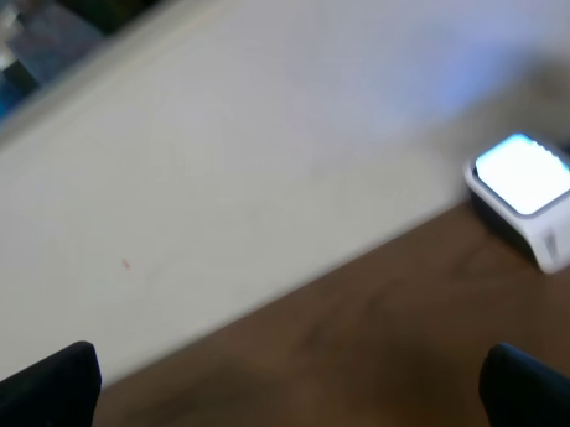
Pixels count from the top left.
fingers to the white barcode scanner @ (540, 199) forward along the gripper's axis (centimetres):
29.2
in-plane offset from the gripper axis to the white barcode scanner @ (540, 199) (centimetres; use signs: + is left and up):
-24.9, -8.0
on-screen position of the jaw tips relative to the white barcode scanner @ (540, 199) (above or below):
below
